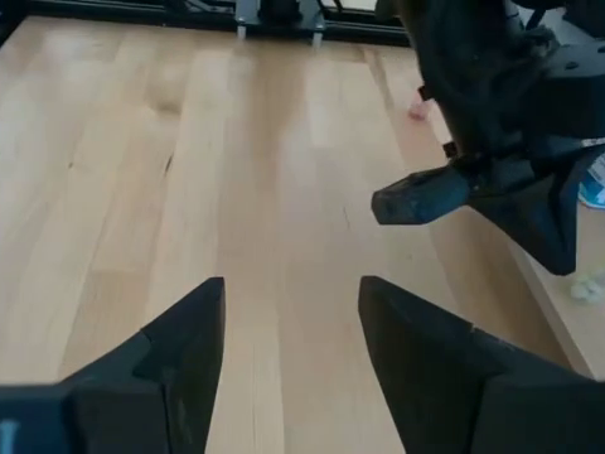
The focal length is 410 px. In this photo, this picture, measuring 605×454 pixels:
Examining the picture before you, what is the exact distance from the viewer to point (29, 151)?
0.352m

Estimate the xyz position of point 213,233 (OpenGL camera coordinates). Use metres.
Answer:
(-0.073, -0.006, -0.324)

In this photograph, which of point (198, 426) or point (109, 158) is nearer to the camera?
point (198, 426)

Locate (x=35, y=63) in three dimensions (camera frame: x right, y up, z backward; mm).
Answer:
(-320, 196, -452)

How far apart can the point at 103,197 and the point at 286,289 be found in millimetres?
176

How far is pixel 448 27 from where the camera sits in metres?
0.225

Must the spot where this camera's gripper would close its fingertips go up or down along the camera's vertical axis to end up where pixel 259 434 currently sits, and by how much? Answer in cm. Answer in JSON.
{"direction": "down", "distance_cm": 10.1}

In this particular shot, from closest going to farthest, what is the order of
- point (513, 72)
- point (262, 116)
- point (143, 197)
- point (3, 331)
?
point (513, 72)
point (3, 331)
point (143, 197)
point (262, 116)

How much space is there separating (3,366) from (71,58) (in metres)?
0.396

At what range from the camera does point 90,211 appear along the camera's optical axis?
0.318m

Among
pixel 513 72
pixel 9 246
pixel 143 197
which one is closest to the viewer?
pixel 513 72

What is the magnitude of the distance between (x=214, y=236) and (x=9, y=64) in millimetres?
363

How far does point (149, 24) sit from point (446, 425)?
2.073ft

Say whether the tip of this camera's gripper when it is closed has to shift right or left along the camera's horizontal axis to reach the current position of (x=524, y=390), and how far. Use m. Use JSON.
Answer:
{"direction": "right", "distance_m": 0.030}

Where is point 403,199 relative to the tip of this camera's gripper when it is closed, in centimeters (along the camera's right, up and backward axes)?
(5.7, 3.4, -12.5)

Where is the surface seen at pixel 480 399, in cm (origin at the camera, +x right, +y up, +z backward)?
(2.7, -2.6, -6.5)

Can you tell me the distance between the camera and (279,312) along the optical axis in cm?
28.6

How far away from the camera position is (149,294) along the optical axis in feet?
0.908

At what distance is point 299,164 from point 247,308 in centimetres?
17.0

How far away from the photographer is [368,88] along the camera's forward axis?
52.4cm

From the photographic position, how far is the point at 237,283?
0.972 feet

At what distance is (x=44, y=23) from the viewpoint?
52.3 cm

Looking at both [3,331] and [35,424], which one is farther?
[3,331]

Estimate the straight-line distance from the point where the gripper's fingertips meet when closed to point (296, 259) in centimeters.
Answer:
21.2

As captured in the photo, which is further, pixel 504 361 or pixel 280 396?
pixel 280 396

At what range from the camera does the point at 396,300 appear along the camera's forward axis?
0.091 metres

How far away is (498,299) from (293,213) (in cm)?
17.5
